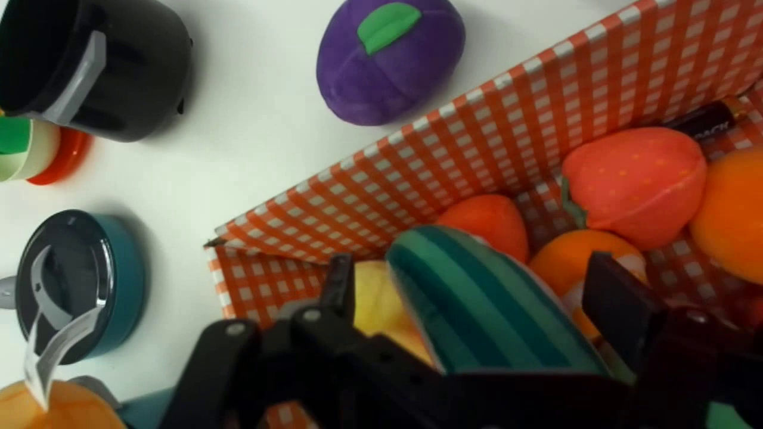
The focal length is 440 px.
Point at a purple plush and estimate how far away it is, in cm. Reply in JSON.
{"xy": [390, 51], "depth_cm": 20.9}
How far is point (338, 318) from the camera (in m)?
0.115
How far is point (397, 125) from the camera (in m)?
0.260
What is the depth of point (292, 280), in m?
0.211
